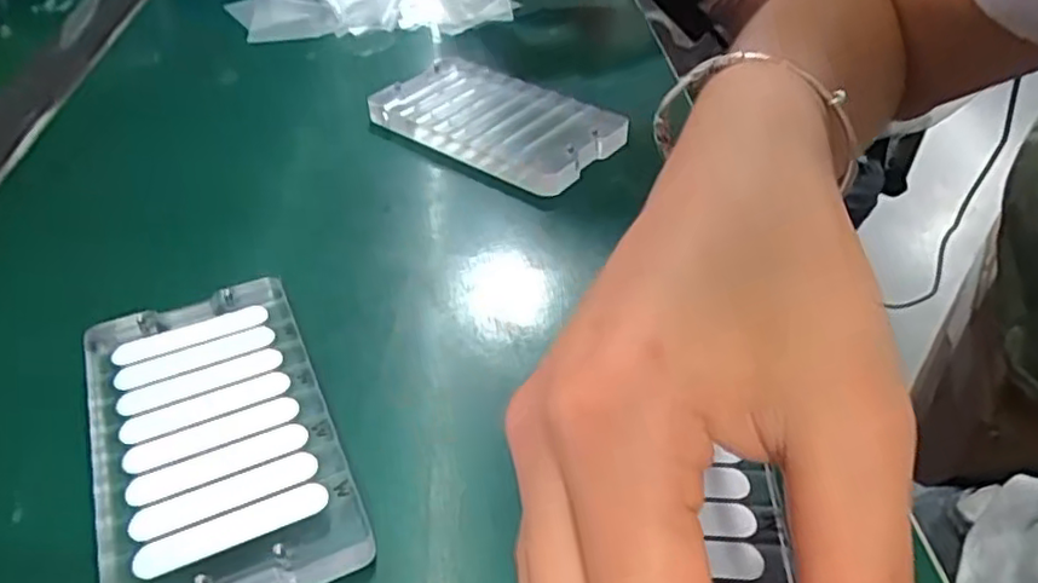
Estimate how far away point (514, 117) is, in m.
0.371
